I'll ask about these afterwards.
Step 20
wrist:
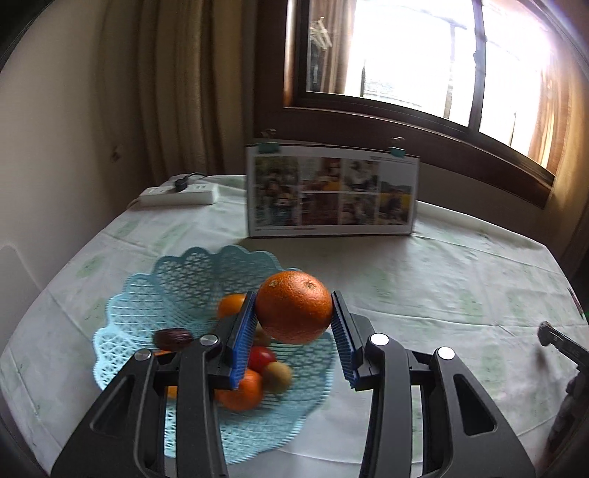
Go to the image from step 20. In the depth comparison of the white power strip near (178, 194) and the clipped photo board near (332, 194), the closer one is the clipped photo board.
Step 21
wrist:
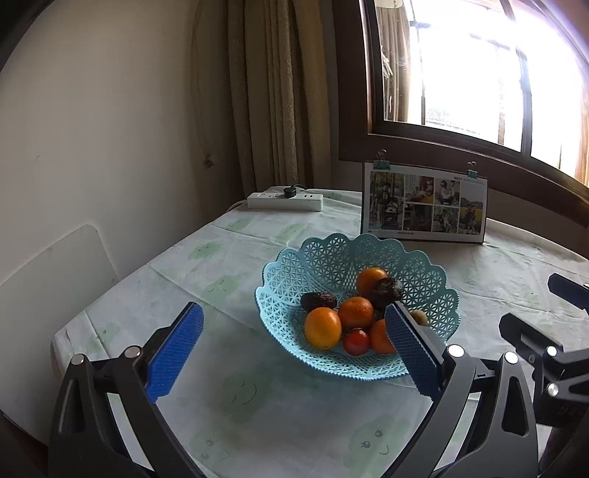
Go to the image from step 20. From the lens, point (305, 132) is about 70.5cm away.
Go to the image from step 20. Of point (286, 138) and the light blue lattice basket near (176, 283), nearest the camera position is the light blue lattice basket near (176, 283).
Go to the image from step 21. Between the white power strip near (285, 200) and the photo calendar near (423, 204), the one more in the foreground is the photo calendar.
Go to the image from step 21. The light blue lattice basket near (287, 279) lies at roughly 27.4cm from the camera.
